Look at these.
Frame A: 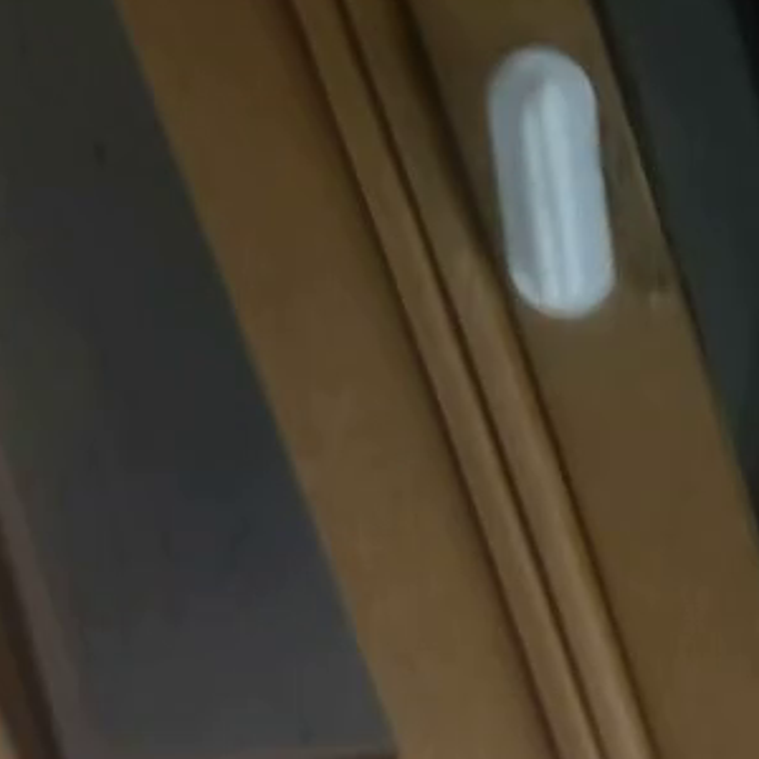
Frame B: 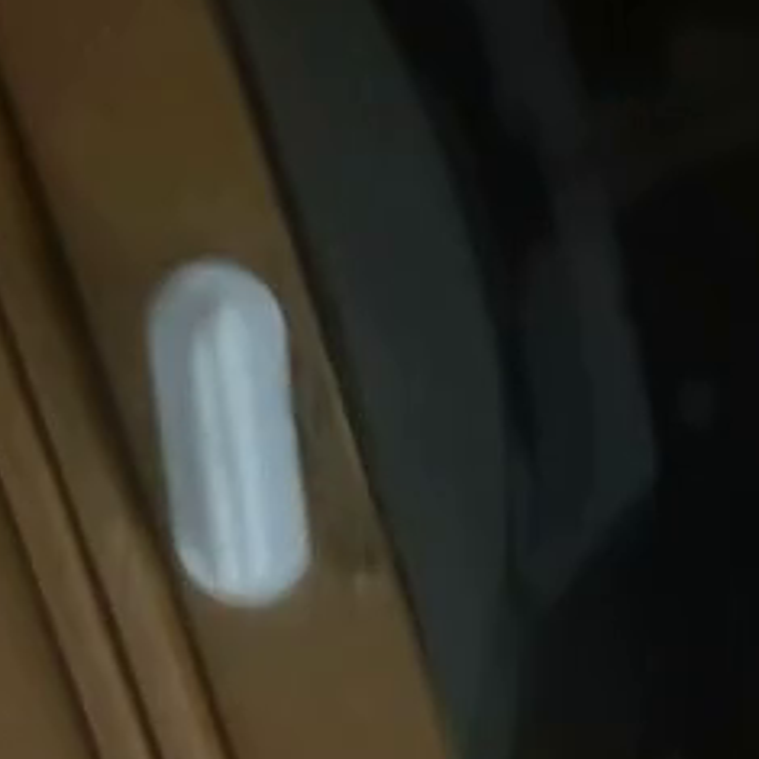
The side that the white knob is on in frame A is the right.
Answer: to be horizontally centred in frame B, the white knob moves right.
